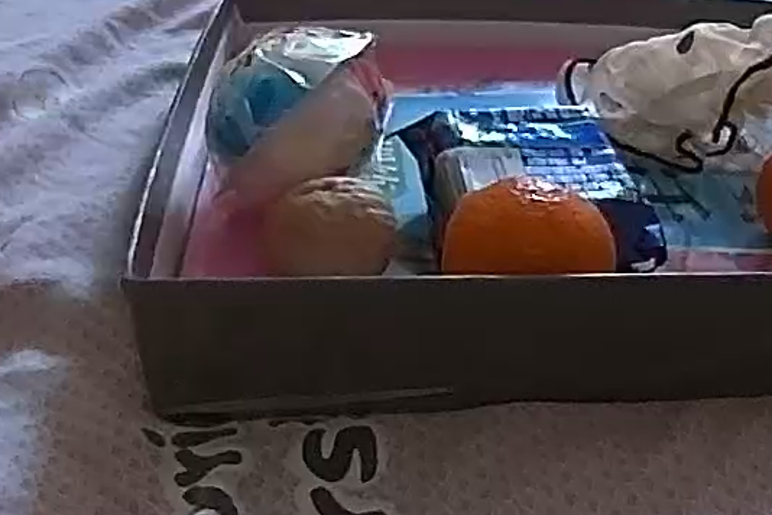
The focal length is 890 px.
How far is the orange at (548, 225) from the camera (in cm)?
20.9
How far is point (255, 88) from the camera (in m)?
0.233
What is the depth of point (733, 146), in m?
0.278
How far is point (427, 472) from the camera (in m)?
0.188
